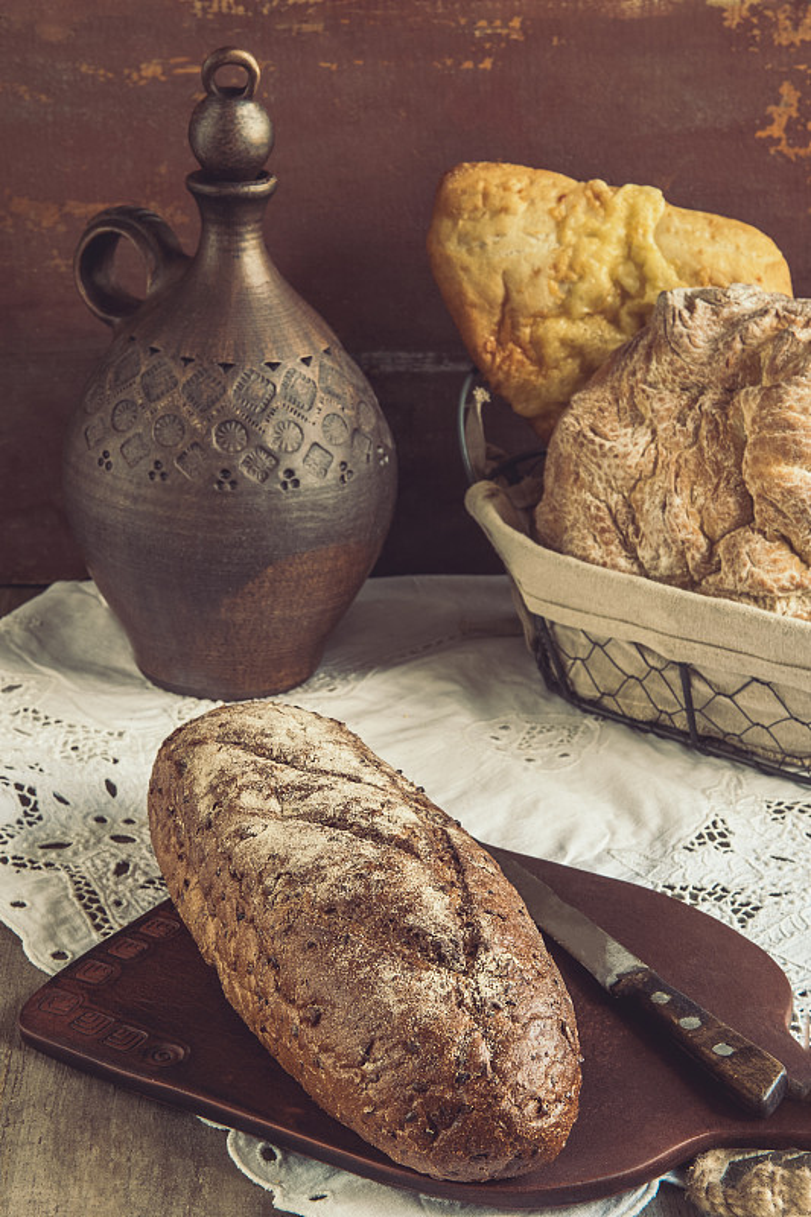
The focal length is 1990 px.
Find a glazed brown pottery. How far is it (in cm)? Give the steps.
Pixel: (224, 432)
Edge pixels: (206, 63), (242, 697)
Apparent size = sqrt((242 - 206)^2 + (697 - 63)^2) = 635 px
Physical size: about 30.0 cm
Depth = focal length * physical size / apparent size = 1990 * 30.0 / 635 = 94.0 cm
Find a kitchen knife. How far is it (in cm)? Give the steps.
Pixel: (653, 997)
Edge pixels: (486, 848), (781, 1100)
Apparent size = sqrt((781 - 486)^2 + (1100 - 848)^2) = 388 px
Physical size: about 14.1 cm
Depth = focal length * physical size / apparent size = 1990 * 14.1 / 388 = 72.3 cm
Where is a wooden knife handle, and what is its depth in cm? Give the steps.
Pixel: (708, 1041)
Edge pixels: (624, 975), (781, 1099)
Apparent size = sqrt((781 - 624)^2 + (1099 - 975)^2) = 200 px
Physical size: about 7.0 cm
Depth = focal length * physical size / apparent size = 1990 * 7.0 / 200 = 69.7 cm
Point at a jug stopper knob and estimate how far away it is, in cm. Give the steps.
Pixel: (230, 120)
Edge pixels: (227, 47), (233, 180)
Apparent size = sqrt((233 - 227)^2 + (180 - 47)^2) = 133 px
Physical size: about 6.0 cm
Depth = focal length * physical size / apparent size = 1990 * 6.0 / 133 = 89.8 cm
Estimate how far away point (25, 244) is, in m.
1.083
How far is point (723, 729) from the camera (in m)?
0.911
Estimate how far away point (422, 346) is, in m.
1.112
